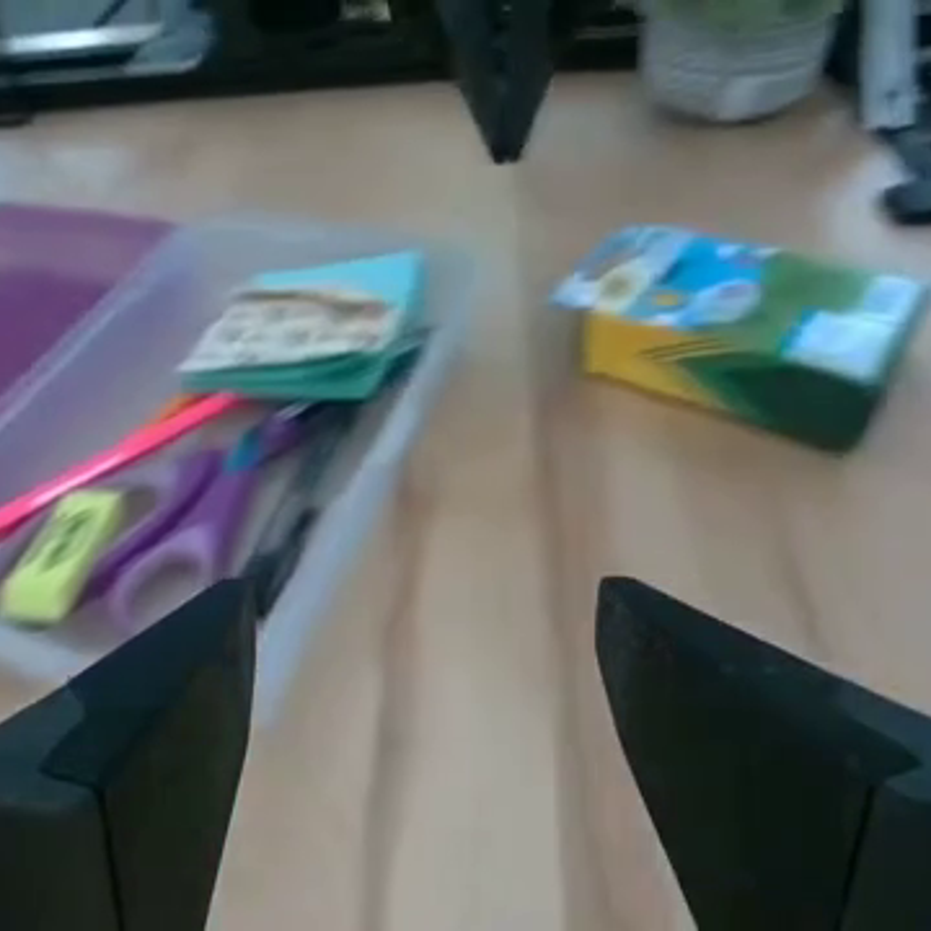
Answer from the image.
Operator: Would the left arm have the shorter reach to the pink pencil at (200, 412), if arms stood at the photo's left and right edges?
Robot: Yes.
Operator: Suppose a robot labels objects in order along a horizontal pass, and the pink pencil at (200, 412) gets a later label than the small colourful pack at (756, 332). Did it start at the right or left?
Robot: Right.
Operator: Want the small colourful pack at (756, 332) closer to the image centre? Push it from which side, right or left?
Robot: Right.
